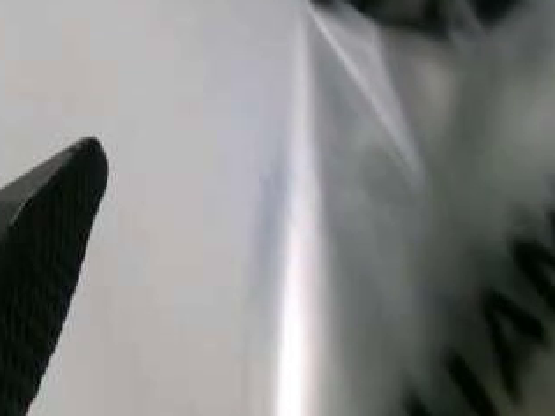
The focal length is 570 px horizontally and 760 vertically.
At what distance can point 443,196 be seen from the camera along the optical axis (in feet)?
0.660

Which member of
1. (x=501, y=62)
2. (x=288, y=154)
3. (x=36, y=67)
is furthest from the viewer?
(x=36, y=67)

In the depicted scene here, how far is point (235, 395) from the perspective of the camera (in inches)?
12.79

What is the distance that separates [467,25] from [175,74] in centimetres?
15.9

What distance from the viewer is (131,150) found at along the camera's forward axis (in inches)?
12.59

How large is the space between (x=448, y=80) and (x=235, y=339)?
17.0cm

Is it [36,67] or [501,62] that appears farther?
[36,67]

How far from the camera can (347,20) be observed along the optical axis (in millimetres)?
201

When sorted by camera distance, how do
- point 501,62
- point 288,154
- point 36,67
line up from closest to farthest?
1. point 501,62
2. point 288,154
3. point 36,67

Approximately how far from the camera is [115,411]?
1.259 ft

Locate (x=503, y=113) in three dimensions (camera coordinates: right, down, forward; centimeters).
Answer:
(7.5, -2.3, 18.7)

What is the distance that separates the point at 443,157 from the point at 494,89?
25mm

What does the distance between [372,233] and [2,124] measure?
0.902ft

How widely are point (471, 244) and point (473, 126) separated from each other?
3.2cm

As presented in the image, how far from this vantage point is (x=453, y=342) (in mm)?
202

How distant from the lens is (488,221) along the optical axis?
200 millimetres

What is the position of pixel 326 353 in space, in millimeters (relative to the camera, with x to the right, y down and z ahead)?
(17, 37, 199)

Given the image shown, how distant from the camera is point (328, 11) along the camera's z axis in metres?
0.205

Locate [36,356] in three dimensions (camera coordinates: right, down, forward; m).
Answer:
(-0.040, 0.018, 0.097)

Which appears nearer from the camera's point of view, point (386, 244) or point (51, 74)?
point (386, 244)

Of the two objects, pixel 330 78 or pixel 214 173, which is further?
pixel 214 173

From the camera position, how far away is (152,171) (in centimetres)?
31.6

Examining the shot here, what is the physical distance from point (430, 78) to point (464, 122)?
0.053 feet
